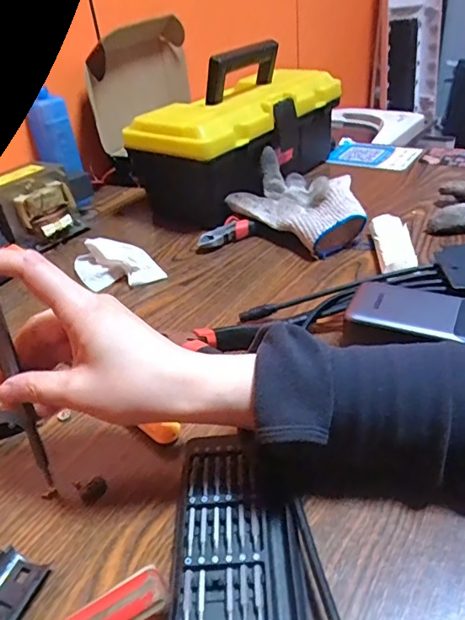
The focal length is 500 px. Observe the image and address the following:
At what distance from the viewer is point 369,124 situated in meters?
1.08

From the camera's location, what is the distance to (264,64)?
63.0 centimetres

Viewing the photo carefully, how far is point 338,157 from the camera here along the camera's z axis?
0.75m

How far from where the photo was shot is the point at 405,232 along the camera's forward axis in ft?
1.72

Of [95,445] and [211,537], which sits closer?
[211,537]

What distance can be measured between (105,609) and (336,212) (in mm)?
402

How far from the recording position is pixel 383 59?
1.79 m

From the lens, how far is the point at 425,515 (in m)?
0.28

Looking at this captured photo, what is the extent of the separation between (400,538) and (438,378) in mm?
89

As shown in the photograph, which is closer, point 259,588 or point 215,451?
point 259,588

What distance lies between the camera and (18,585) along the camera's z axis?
0.26m

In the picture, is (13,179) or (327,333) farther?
(13,179)

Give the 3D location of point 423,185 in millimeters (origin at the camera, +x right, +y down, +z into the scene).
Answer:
(237, -154, 616)

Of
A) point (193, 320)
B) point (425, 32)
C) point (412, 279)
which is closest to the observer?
point (412, 279)

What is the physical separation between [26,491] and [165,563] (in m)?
0.11

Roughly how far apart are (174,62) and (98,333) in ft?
2.24

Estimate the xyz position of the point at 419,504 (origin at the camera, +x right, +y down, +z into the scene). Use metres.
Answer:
(0.106, 0.111, 0.283)

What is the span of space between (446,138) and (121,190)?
885 millimetres

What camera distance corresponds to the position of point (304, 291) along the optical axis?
0.47m

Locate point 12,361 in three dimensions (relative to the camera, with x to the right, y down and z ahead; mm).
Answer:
(-124, 29, 280)

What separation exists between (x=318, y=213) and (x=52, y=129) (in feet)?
1.20

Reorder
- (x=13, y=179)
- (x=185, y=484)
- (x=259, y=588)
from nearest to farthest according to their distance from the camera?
(x=259, y=588) < (x=185, y=484) < (x=13, y=179)

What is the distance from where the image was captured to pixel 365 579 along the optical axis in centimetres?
25.3
